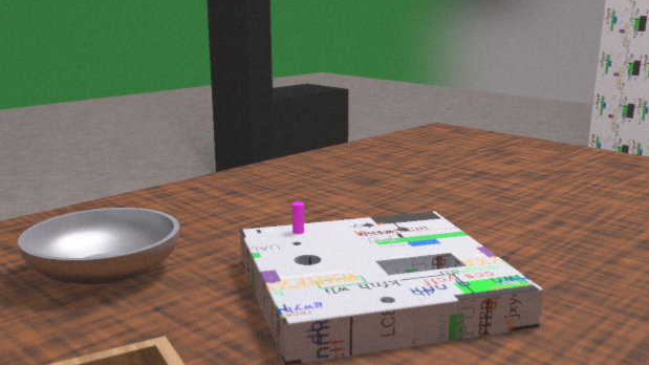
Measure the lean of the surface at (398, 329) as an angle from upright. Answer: Around 0 deg.
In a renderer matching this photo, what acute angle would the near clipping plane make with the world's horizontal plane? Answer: Around 74 deg.
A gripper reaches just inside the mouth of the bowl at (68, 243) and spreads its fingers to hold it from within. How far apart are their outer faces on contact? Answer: Around 3 in.
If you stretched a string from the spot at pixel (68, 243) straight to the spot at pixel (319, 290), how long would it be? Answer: Around 7 in.
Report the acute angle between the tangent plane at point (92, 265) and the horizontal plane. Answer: Around 83 deg.
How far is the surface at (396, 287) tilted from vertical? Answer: Around 90 deg.
